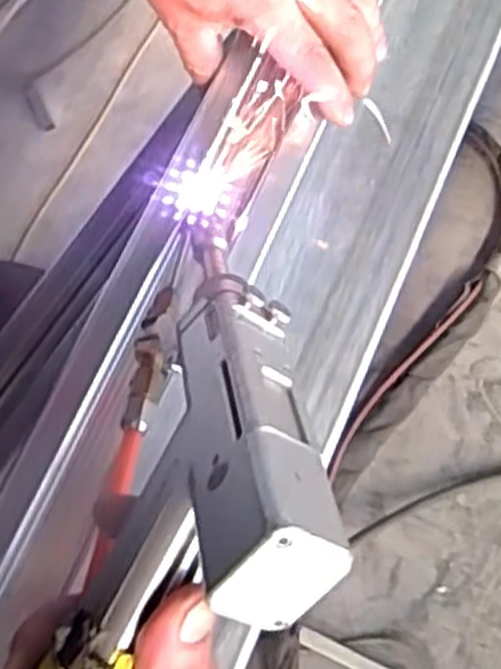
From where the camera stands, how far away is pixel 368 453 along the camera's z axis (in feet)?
4.261

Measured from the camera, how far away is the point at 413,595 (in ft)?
4.195

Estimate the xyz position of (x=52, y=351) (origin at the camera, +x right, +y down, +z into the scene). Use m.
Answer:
(-0.136, 0.009, 0.597)

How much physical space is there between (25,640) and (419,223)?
1.054 feet

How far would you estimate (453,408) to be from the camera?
1.321 meters

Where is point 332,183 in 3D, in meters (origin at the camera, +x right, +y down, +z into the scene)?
(0.055, -0.102, 0.545)

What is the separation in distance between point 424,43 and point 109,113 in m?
1.001

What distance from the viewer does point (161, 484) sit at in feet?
1.039

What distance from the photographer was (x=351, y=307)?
0.517 metres

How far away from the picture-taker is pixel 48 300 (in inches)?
23.34

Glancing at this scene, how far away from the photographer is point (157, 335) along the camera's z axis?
0.403m

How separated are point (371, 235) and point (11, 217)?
1.055 m

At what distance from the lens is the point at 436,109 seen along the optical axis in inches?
21.05

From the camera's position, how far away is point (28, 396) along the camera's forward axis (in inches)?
23.55

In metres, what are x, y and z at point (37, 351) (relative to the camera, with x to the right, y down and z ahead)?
(-0.146, 0.009, 0.598)

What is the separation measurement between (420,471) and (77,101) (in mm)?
868
